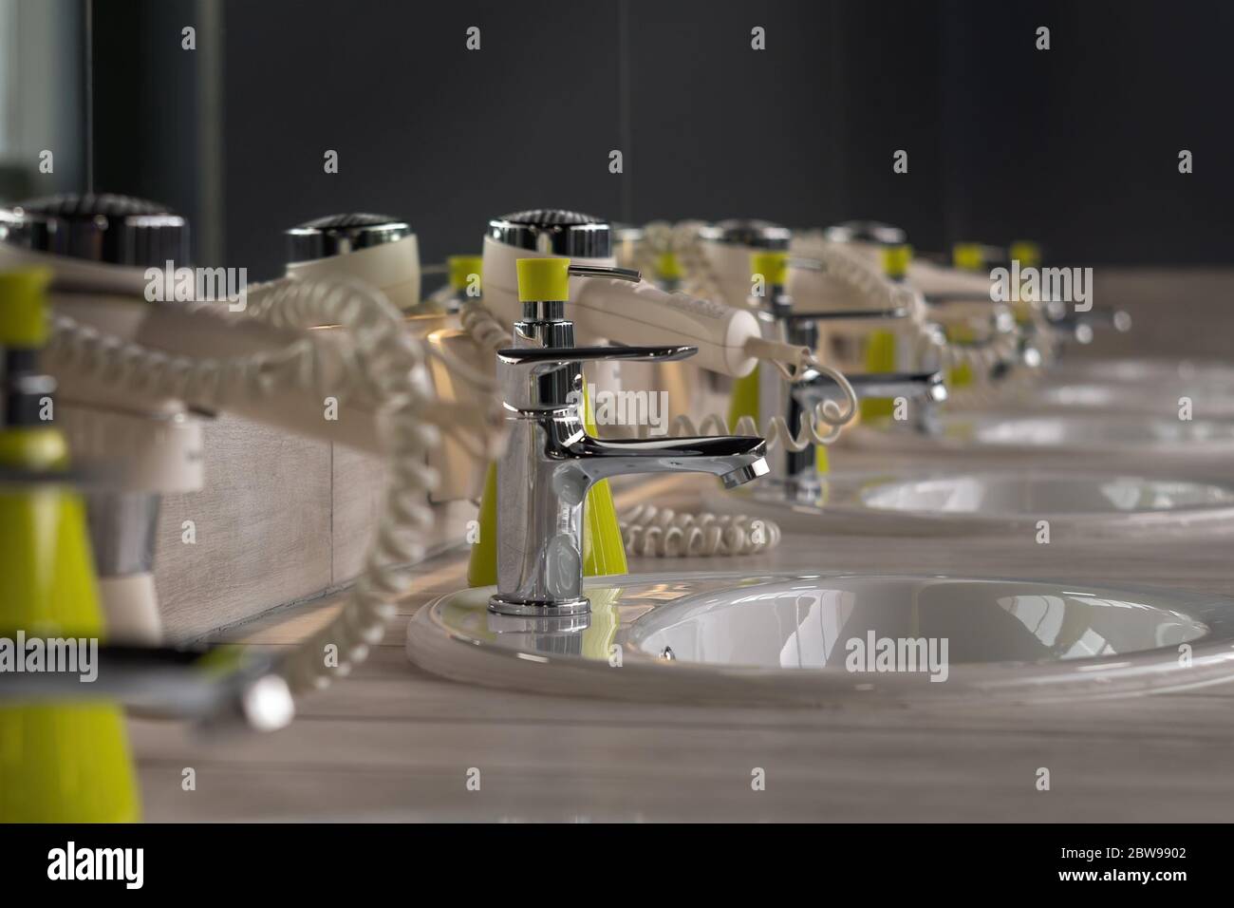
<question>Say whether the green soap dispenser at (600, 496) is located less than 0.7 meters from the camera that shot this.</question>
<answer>No.</answer>
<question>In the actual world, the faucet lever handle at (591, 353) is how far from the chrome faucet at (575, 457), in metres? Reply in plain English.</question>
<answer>A string stretched from the faucet lever handle at (591, 353) to the chrome faucet at (575, 457) would measure 0.074 meters.</answer>
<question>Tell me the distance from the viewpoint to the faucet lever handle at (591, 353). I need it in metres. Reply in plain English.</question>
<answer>The camera sees the faucet lever handle at (591, 353) at a depth of 1.108 meters.</answer>
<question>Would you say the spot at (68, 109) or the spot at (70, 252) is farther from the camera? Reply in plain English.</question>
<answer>From the camera's viewpoint, the farther of the spot at (68, 109) and the spot at (70, 252) is the spot at (68, 109).</answer>
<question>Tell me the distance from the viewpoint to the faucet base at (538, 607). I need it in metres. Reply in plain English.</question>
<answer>Looking through the camera, the faucet base at (538, 607) is about 1.188 meters away.</answer>
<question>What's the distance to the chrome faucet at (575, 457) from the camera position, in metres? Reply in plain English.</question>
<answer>The chrome faucet at (575, 457) appears at a camera distance of 1.166 meters.</answer>
